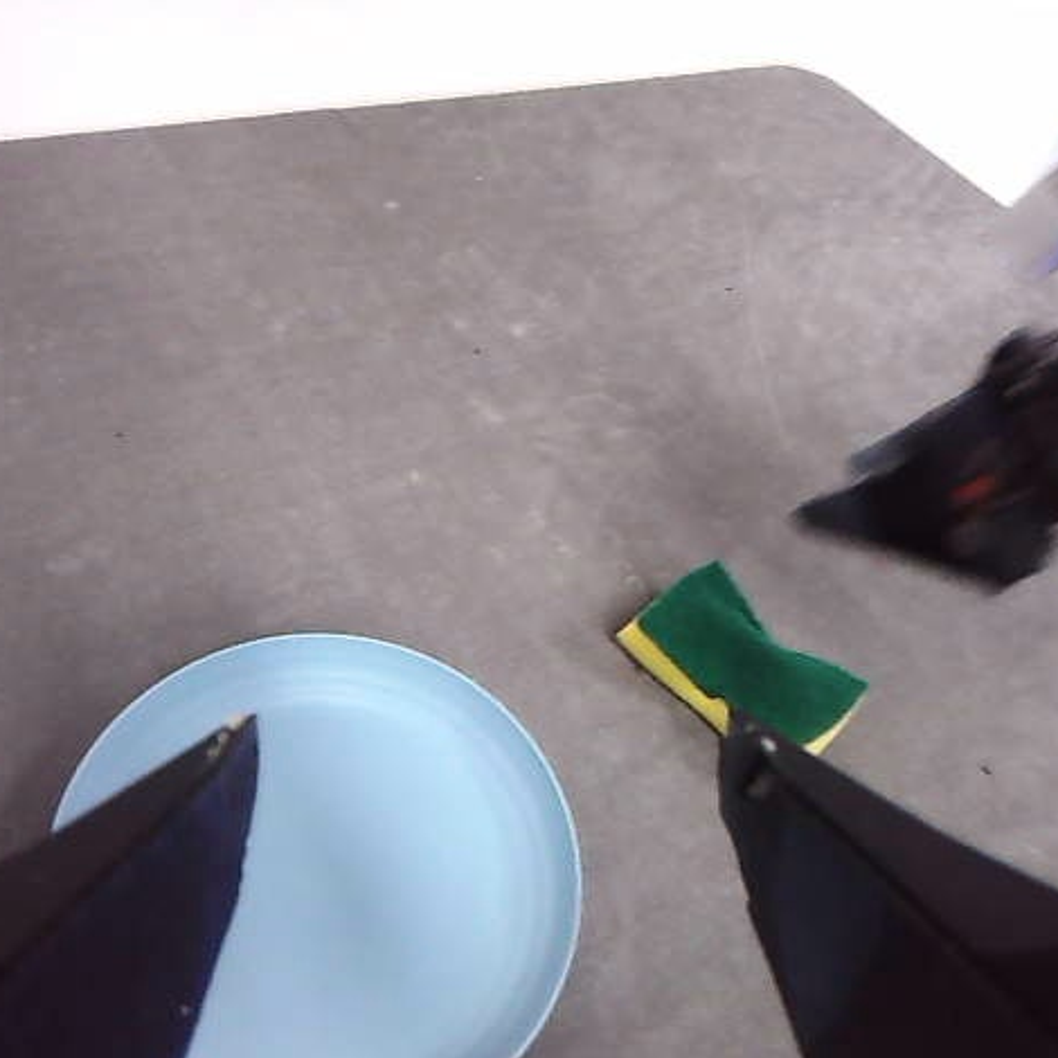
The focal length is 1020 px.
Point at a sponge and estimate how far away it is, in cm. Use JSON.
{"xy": [701, 640], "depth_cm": 50.0}
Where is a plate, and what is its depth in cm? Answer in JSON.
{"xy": [399, 944], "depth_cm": 39.7}
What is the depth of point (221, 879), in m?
0.114
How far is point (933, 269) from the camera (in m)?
0.865
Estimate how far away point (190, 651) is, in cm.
46.8
